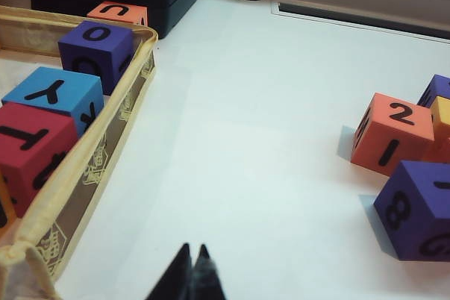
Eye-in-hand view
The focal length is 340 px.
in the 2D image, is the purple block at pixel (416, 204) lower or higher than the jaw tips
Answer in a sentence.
The purple block at pixel (416, 204) is higher in the 2D image.

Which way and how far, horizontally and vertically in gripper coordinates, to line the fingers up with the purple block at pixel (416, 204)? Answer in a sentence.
To center the purple block at pixel (416, 204) on the tool axis, the gripper moves 13.3 cm right and 7.7 cm down.

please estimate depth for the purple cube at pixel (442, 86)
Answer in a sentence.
The purple cube at pixel (442, 86) has a depth from the camera of 34.8 cm.

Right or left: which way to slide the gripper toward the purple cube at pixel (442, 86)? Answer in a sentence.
To center on the purple cube at pixel (442, 86), the arm must translate right.

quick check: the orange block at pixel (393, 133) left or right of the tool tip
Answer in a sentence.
In the photo, the orange block at pixel (393, 133) is found to the right of the gripper.

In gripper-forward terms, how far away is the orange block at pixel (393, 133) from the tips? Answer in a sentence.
For the fingertips to be even with the orange block at pixel (393, 133), the arm must advance 17.7 cm.

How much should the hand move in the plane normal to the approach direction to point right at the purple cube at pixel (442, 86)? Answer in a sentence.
Aligning the claw with the purple cube at pixel (442, 86) in the gripper's own frame takes 22.8 cm right and 5.8 cm down.

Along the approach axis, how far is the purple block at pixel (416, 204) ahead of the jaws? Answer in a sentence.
The approach-axis offset between the TCP and the purple block at pixel (416, 204) is 10.6 cm.

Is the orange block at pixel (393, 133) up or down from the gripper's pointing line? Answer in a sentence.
To aim directly at the orange block at pixel (393, 133), the end effector must shift, in its own frame, down.

